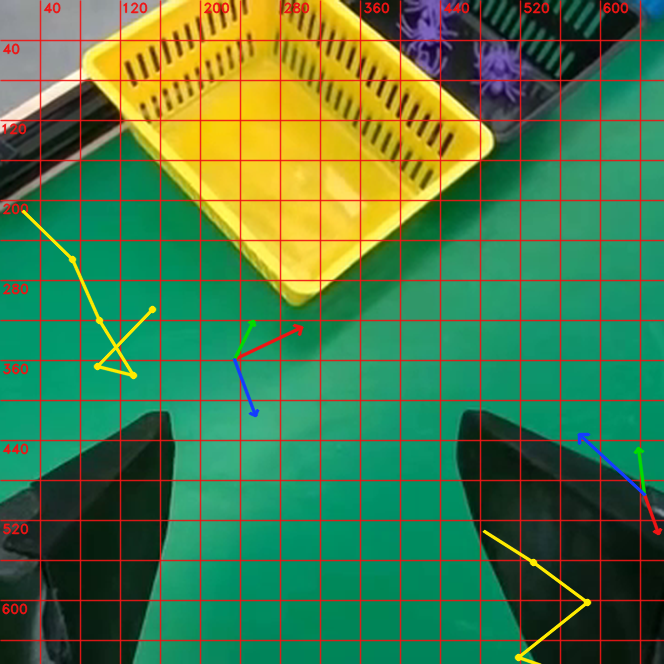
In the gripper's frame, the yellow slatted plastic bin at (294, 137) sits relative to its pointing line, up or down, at 48 mm up.
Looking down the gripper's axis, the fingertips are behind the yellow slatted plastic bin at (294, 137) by 229 mm.
